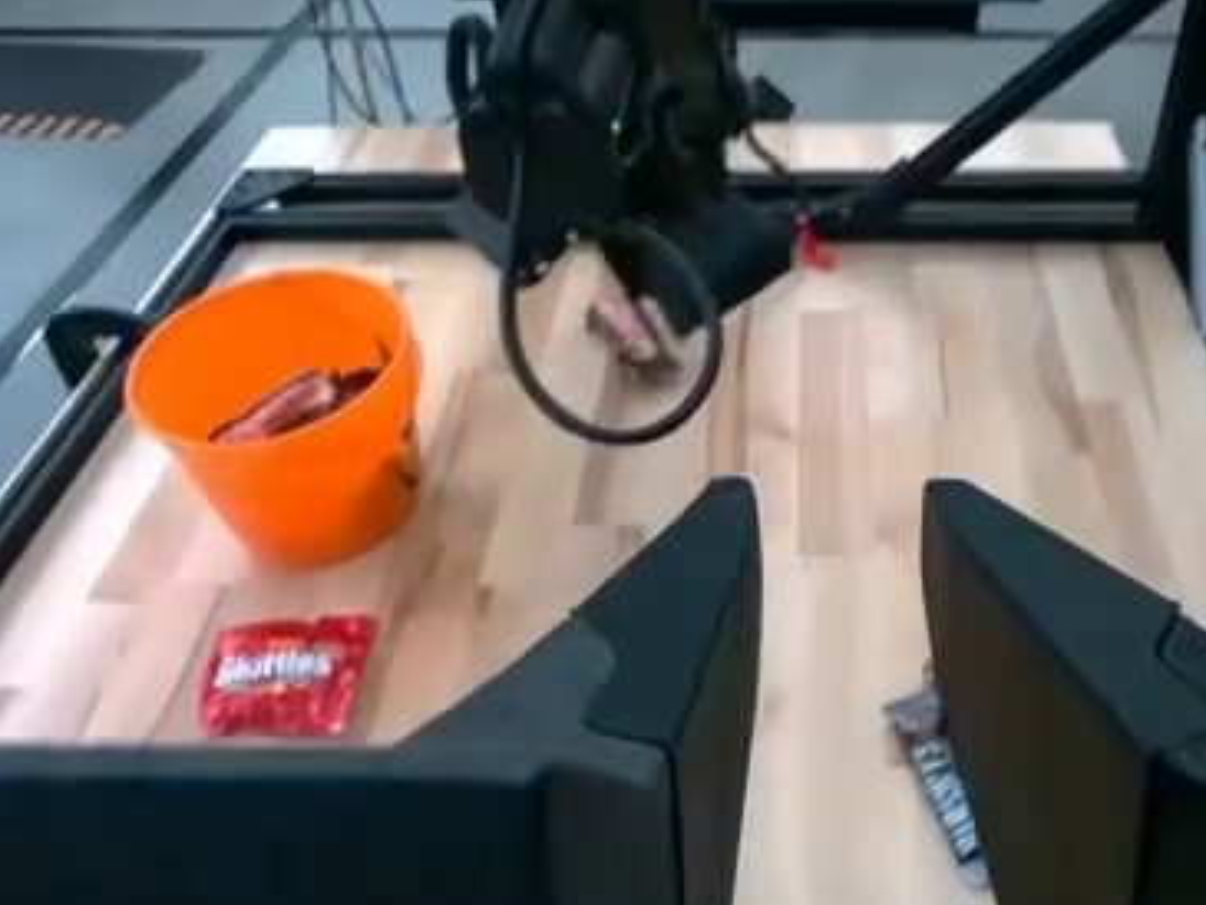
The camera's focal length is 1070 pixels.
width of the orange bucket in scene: 14 centimeters
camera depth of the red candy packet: 54 centimeters
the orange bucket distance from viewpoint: 56 centimeters
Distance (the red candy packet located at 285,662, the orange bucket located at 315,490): 9 centimeters
